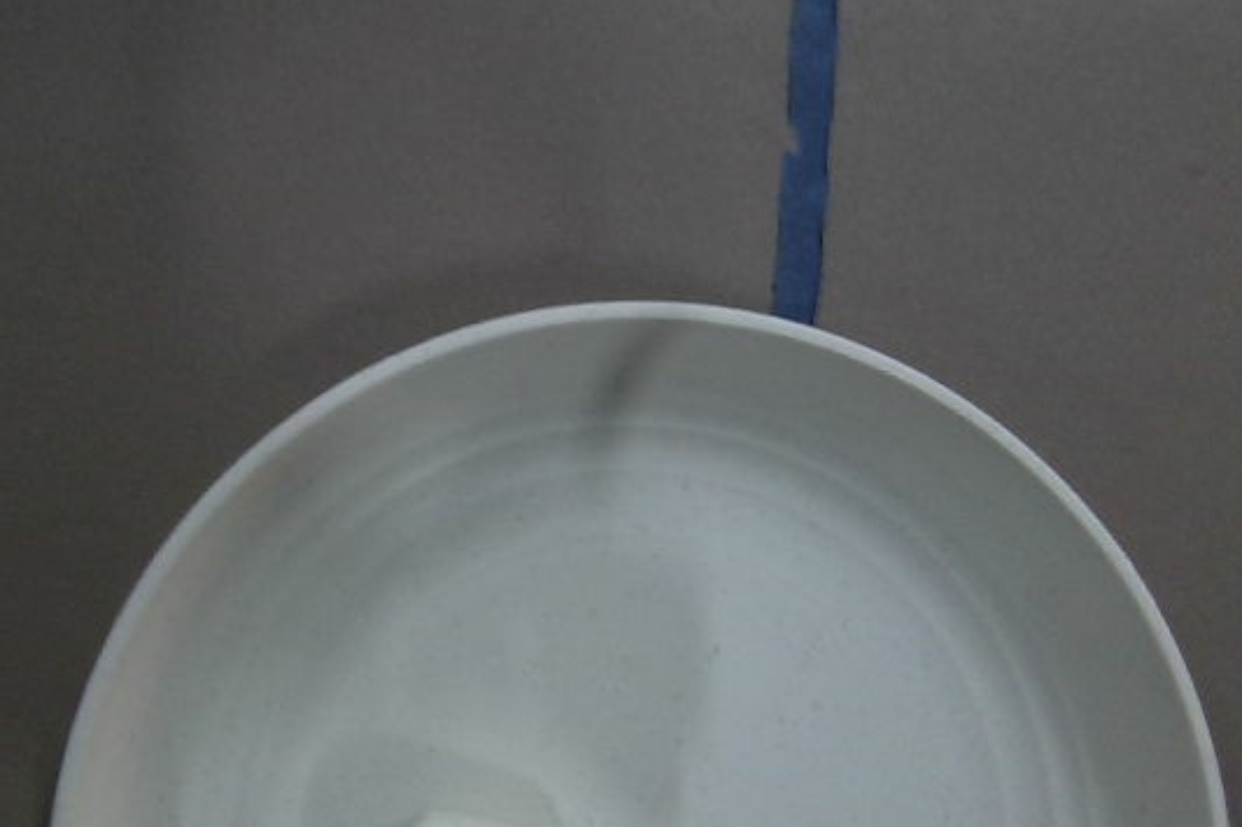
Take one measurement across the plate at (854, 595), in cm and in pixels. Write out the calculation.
True size ≈ 20.2 cm
Edge pixels: (101, 658), (1180, 658)
Size in pixels = 1180 − 101 = 1079 px
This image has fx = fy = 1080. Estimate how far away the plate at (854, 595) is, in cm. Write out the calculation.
Depth = focal length × true size ÷ size in pixels = 1080 × 20.2 ÷ 1079 = 20.2 cm
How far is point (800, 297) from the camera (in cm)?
22.7
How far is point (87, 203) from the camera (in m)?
0.220
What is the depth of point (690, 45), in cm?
22.9
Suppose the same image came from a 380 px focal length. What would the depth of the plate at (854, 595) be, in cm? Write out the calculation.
Depth = focal length × true size ÷ size in pixels = 380 × 20.2 ÷ 1079 = 7.1 cm
